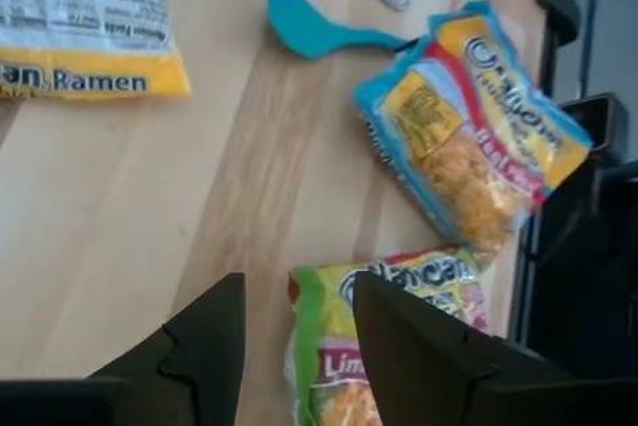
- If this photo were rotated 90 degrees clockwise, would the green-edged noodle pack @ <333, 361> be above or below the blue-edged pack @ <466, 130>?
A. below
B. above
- B. above
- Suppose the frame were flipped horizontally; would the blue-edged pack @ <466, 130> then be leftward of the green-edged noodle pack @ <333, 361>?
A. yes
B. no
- A. yes
